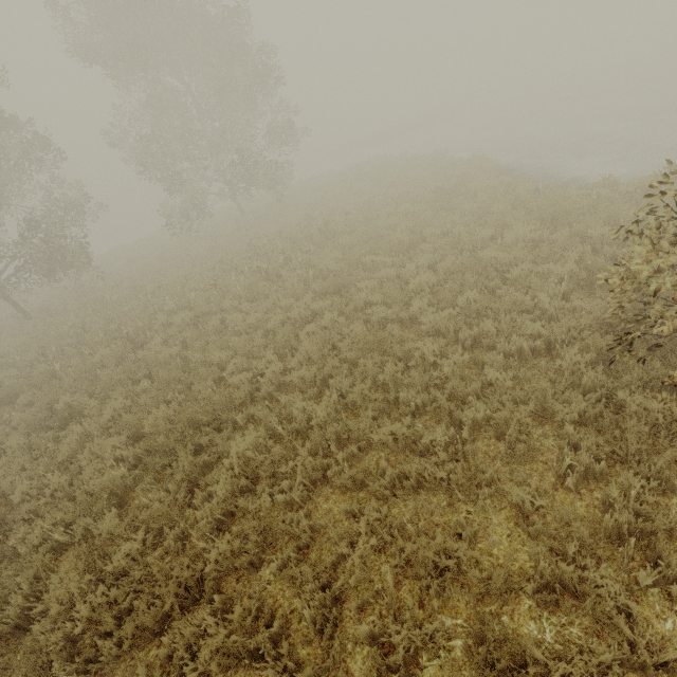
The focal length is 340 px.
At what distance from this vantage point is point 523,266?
23.1ft

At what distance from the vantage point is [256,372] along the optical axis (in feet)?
24.5

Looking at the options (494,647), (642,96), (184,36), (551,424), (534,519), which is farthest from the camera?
(642,96)

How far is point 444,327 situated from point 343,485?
3490 millimetres

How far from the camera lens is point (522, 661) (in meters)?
2.77

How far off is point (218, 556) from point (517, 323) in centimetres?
565

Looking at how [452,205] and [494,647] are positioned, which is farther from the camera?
[452,205]

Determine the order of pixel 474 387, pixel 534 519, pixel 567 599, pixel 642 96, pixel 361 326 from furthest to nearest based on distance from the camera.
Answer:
pixel 642 96
pixel 361 326
pixel 474 387
pixel 534 519
pixel 567 599

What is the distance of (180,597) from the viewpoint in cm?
387

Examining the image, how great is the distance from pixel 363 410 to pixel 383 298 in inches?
128

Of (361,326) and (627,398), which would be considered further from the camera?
(361,326)

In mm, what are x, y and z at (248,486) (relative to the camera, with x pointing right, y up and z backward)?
(-1343, -2192, -5027)

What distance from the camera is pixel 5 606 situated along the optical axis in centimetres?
451

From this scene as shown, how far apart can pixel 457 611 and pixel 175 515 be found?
394 centimetres

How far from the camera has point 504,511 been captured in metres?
3.87

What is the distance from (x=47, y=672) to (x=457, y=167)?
20059 mm

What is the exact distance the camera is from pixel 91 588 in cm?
431

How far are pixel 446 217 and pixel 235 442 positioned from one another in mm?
9552

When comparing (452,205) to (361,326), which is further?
(452,205)

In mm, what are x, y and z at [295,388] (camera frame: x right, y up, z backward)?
(-880, -1032, -6949)

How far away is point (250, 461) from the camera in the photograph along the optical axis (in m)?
5.19
